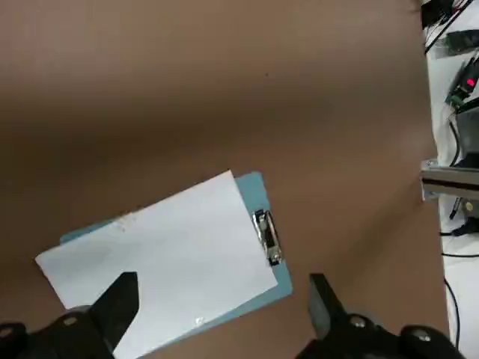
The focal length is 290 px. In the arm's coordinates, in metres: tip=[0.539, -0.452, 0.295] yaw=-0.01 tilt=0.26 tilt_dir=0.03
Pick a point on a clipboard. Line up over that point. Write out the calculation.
Clipboard: pixel (250, 183)
Where the gripper would land: (189, 195)
Gap right in the picture ≈ 0.096 m
Gap up in the picture ≈ 0.015 m
Picture right, in the arm's axes = (cos(yaw), sin(yaw)) = (cos(-0.01), sin(-0.01)) = (1.000, -0.010)
Picture up, in the arm's axes = (-sin(yaw), cos(yaw)) = (0.010, 1.000)
Move = gap right × picture right + gap up × picture up = 0.096 × (1.000, -0.010) + 0.015 × (0.010, 1.000) = (0.096, 0.014) m
New position = tip + move = (0.539, -0.452) + (0.096, 0.014) = (0.635, -0.438) m
Length of the move = √(0.096² + 0.014²) = 0.097 m
Lined up before moving (within 0.02 m)? 0.097 ≥ 0.02, so no
